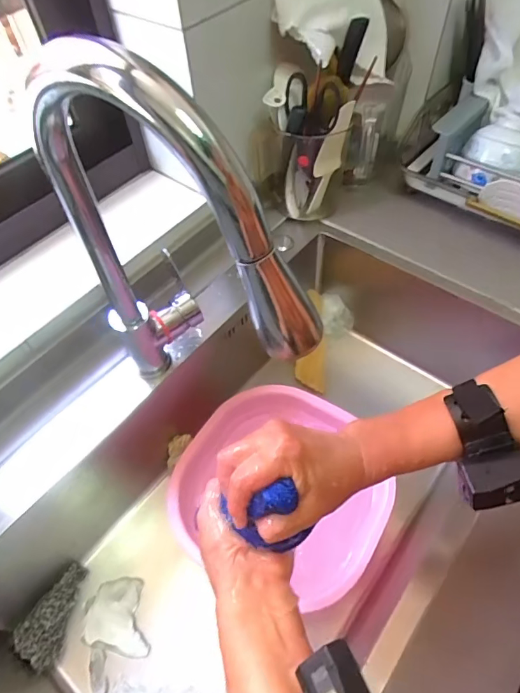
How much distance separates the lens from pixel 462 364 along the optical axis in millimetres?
752

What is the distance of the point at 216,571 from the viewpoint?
345mm

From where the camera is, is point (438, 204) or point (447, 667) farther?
point (438, 204)

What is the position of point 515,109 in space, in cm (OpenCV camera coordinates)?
(39.4, -36.6, 67.5)

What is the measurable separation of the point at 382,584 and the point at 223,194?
53.1 centimetres

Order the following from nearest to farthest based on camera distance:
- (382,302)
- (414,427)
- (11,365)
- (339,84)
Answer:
1. (414,427)
2. (11,365)
3. (339,84)
4. (382,302)

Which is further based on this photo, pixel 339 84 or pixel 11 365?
pixel 339 84

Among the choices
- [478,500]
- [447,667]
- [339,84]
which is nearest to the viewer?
[478,500]

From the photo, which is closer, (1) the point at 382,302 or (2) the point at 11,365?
(2) the point at 11,365

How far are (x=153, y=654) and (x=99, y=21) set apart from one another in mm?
798

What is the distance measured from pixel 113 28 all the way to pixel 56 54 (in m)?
0.079

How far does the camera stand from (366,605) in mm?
555

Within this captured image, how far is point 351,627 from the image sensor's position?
542mm

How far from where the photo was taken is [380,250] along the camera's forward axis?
702 mm

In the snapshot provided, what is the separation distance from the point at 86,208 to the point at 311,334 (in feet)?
0.725

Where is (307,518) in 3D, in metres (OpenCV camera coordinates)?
(0.036, 0.130, 0.331)

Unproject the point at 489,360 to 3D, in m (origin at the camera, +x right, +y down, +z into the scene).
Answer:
(0.383, 0.023, 0.729)

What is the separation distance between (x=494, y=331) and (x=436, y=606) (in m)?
0.486

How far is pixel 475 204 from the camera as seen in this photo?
651 mm

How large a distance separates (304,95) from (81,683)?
820 mm

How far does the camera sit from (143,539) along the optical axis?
0.623m

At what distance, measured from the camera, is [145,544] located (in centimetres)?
61.9

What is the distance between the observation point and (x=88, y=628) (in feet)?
1.846
